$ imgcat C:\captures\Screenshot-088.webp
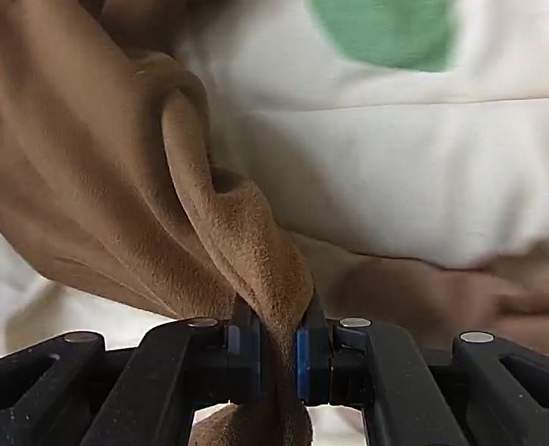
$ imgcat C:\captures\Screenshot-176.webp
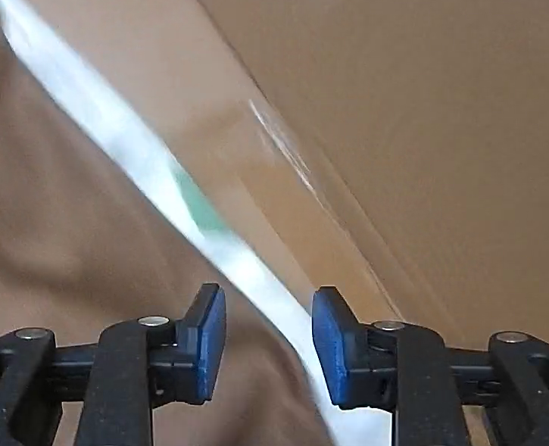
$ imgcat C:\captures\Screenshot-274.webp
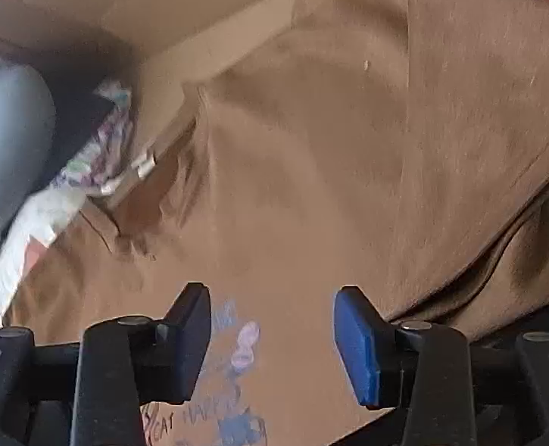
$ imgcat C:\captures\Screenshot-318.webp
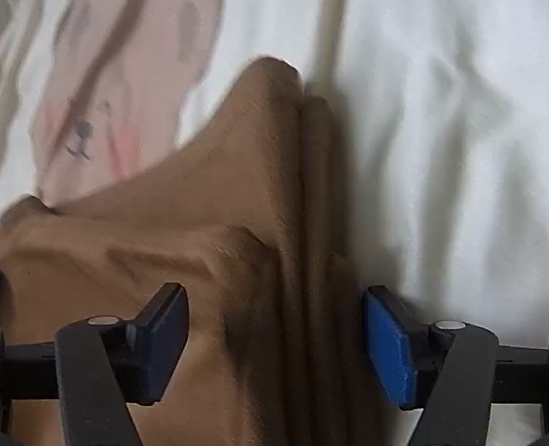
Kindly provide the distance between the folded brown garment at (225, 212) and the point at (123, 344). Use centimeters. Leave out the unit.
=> 7.1
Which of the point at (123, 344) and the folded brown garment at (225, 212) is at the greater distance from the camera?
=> folded brown garment at (225, 212)
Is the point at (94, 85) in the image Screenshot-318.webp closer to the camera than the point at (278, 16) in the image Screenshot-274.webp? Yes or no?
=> yes
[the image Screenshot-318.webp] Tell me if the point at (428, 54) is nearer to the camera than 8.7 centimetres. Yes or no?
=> no
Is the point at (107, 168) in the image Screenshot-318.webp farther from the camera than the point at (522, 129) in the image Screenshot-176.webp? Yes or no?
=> yes
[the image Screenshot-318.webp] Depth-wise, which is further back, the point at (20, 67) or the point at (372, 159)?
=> point at (20, 67)
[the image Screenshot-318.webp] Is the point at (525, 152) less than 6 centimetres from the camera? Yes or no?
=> no
